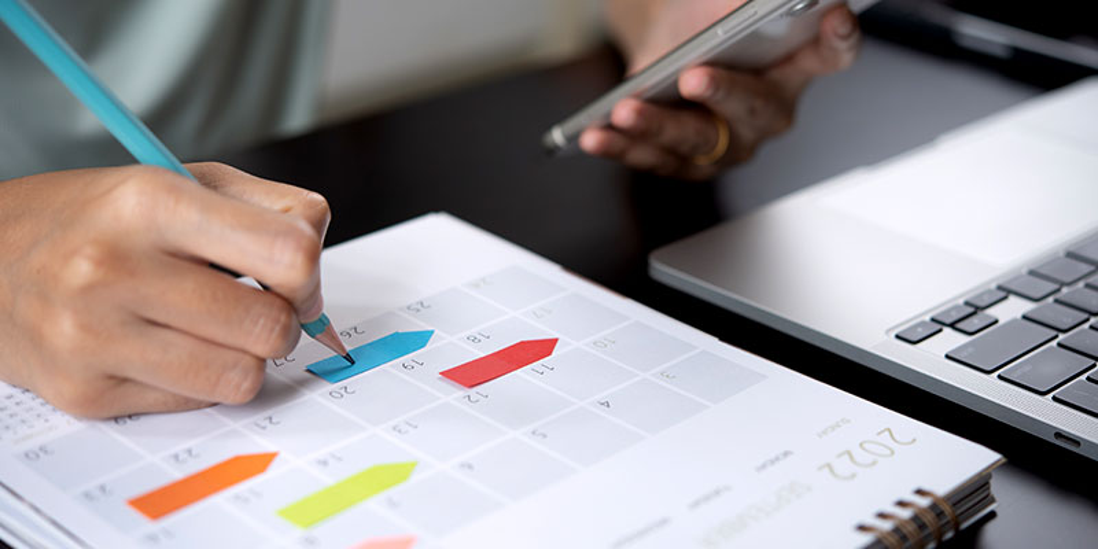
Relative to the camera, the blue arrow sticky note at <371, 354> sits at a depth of 51 cm.
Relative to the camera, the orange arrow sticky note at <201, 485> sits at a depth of 45 cm.
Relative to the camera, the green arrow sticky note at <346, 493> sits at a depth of 45 cm.
